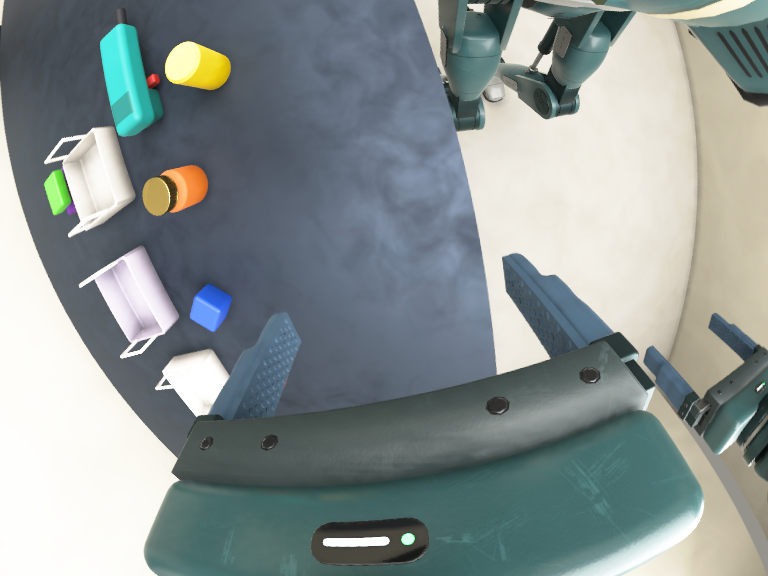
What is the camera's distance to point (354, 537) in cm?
3.7

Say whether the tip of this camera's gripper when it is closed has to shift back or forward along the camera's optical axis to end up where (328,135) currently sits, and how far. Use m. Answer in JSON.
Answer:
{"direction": "forward", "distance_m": 0.201}

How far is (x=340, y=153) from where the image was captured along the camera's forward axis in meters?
0.364

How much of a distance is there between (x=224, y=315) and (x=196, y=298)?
6.0cm

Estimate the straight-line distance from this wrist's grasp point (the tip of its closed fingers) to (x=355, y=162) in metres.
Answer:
0.277

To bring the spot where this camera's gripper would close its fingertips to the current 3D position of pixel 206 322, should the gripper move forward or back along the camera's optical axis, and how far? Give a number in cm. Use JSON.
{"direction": "forward", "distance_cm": 27.0}

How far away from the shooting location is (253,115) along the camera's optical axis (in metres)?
0.338

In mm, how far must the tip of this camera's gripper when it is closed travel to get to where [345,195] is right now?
275

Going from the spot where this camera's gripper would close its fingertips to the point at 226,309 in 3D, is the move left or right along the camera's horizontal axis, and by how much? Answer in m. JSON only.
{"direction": "left", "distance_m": 0.255}

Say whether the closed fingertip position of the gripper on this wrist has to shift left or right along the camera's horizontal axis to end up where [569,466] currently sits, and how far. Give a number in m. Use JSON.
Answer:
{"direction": "right", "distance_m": 0.024}

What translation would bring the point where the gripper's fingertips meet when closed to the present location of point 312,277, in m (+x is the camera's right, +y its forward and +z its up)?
(-0.110, 0.290, 0.022)

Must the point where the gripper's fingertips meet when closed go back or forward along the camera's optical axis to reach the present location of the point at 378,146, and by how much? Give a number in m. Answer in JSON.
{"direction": "forward", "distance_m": 0.208}

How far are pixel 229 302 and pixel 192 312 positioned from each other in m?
0.063

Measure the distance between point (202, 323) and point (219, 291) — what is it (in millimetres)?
58

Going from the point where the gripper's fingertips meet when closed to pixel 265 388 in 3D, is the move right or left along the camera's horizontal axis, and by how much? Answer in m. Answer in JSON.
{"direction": "left", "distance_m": 0.054}

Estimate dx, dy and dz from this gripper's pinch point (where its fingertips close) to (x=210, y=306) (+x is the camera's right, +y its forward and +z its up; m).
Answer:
(-0.264, 0.258, -0.021)

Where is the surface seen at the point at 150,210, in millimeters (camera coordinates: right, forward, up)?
(-293, 303, 97)

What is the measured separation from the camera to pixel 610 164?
1.098 m

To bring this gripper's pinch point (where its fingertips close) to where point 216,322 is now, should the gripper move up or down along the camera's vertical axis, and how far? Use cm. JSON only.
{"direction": "down", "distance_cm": 4.6}

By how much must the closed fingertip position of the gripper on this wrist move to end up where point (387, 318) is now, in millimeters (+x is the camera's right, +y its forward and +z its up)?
(0, 320, -40)
